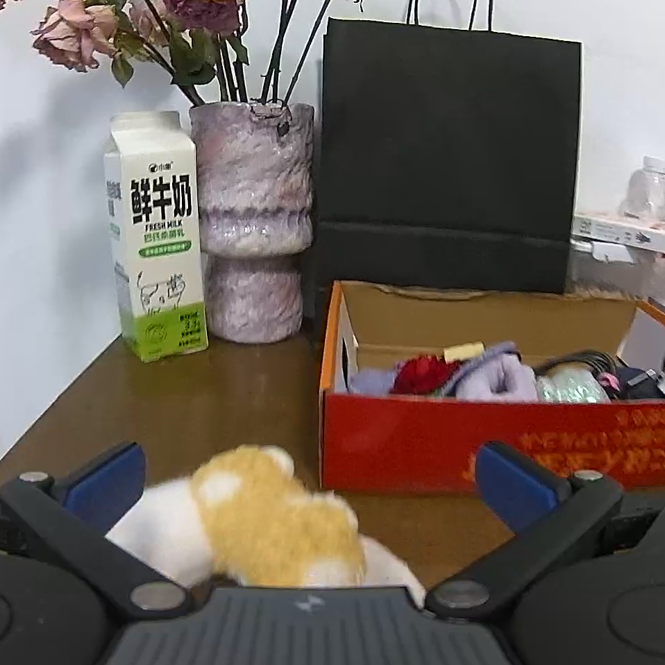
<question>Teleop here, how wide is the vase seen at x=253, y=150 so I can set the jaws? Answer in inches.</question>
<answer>4.2</answer>
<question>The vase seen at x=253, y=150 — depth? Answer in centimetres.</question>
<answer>44.9</answer>
